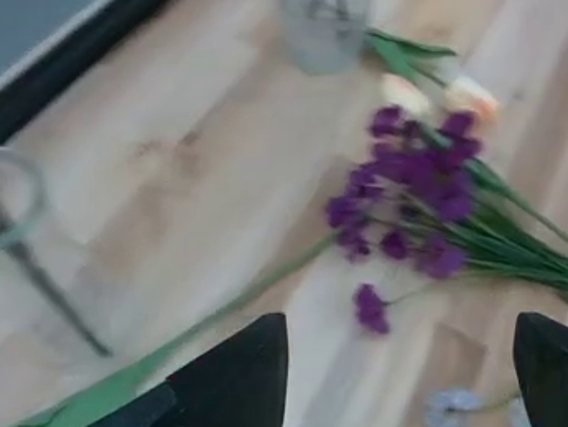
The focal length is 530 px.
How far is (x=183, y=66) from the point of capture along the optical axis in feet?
1.477

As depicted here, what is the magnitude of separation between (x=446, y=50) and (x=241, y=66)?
18.5 centimetres

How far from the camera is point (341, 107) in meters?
0.439

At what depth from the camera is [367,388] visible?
32.3 centimetres

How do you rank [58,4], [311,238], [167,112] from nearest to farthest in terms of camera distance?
[311,238], [167,112], [58,4]

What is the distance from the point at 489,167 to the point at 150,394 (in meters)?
0.370

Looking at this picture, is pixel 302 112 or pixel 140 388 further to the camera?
pixel 302 112

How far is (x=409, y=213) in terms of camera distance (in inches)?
14.56

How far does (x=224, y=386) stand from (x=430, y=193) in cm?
30.9

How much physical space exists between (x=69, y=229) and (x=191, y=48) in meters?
0.184

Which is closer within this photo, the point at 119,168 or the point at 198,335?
the point at 198,335

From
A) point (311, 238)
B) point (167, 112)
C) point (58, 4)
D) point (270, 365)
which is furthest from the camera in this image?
point (58, 4)

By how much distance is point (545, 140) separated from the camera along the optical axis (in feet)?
1.429

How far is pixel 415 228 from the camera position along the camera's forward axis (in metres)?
0.368

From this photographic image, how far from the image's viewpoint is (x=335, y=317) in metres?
0.346

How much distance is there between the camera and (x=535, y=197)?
0.406m

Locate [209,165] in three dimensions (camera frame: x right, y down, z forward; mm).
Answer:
(-53, -34, 403)

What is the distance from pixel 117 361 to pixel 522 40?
450mm

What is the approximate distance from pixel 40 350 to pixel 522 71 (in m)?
0.445

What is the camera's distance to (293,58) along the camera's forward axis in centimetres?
45.8

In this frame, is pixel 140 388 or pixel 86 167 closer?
pixel 140 388

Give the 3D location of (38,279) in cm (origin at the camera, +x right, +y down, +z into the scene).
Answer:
(-10.8, 3.0, 24.9)

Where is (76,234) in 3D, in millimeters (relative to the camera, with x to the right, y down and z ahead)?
(-135, 15, 369)
